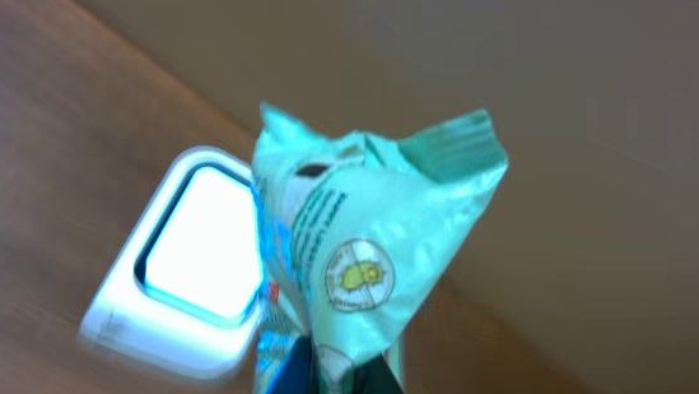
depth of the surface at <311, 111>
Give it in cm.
33.9 centimetres

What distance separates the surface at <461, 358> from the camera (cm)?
43.4 centimetres

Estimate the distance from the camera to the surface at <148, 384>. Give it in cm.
25.9 centimetres

